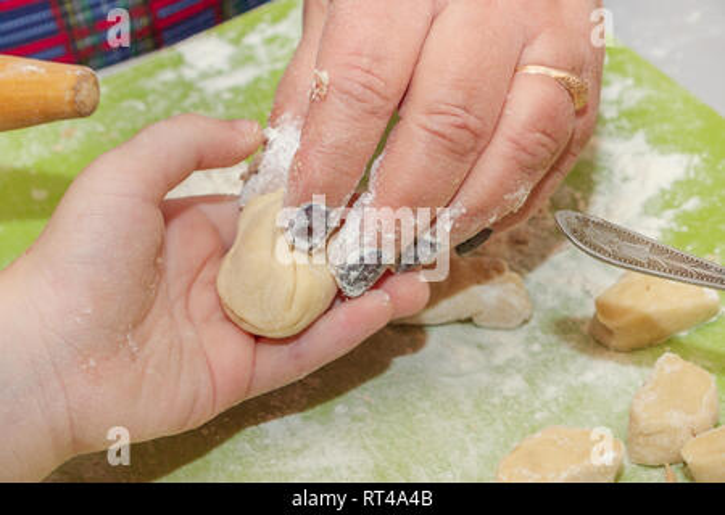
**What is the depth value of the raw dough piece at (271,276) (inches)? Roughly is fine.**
15 in

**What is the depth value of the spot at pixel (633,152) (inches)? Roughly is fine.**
18 in

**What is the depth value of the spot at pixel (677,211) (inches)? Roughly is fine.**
17 in

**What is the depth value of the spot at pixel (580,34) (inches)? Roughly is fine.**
15 in

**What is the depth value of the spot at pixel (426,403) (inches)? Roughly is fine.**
16 in

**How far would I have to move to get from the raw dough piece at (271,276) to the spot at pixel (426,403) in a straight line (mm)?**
64 mm

